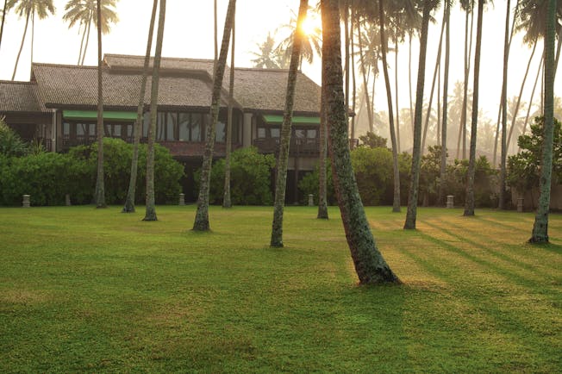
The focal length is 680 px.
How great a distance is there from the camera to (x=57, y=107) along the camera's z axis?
127 ft

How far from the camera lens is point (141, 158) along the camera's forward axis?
3491 centimetres

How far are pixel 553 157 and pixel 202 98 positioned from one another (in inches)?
843

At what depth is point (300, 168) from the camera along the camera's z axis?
134ft

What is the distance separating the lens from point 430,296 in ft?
30.6

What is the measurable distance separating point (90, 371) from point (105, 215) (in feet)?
69.7

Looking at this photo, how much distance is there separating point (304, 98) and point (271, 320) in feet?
125

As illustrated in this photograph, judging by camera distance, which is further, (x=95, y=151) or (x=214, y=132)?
(x=95, y=151)

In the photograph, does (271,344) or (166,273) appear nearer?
(271,344)

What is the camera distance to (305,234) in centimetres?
1900

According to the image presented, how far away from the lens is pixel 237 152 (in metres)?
38.7

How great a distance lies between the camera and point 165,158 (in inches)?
1425

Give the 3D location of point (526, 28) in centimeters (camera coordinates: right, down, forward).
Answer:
(1510, -979, 4212)

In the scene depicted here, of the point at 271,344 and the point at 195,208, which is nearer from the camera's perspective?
the point at 271,344

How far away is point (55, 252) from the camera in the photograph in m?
13.5

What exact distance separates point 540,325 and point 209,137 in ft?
41.9

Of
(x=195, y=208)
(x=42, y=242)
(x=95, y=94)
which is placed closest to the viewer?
(x=42, y=242)

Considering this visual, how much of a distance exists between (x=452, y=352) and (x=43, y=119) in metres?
38.7

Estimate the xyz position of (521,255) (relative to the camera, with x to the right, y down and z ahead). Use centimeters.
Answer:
(494, 141, 1409)

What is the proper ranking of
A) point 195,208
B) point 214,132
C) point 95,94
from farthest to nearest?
point 95,94 > point 195,208 > point 214,132

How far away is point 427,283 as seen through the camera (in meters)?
10.3

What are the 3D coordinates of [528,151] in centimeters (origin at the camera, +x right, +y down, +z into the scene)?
(1206, -174, 3331)

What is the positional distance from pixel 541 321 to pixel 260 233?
1202 centimetres
